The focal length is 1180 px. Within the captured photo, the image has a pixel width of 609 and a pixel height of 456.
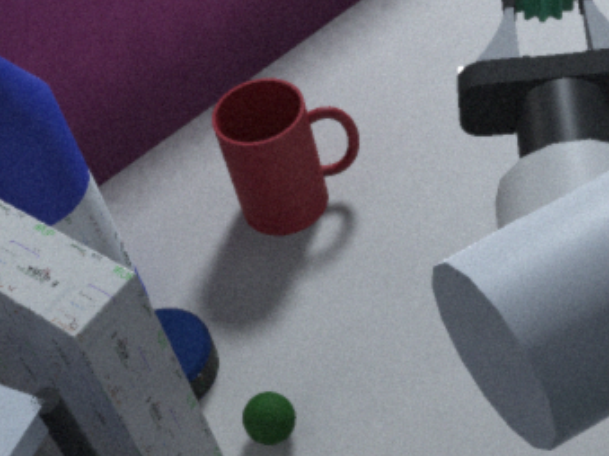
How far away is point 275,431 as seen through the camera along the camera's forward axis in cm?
85.4

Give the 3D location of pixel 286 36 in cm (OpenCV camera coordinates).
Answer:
(-2.0, -20.3, 126.8)

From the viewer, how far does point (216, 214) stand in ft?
3.433

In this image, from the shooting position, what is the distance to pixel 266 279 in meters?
0.986

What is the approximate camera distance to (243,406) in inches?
35.70

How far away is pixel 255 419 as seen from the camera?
85.4 cm

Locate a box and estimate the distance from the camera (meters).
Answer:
[72, 345], 0.633 meters

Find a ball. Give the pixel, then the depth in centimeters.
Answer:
(268,419), 85.2 centimeters

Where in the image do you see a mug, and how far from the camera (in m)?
(279, 164), 0.952 m

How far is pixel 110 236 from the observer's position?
913 millimetres

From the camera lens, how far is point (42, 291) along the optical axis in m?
0.647

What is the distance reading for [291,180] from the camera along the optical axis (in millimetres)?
970
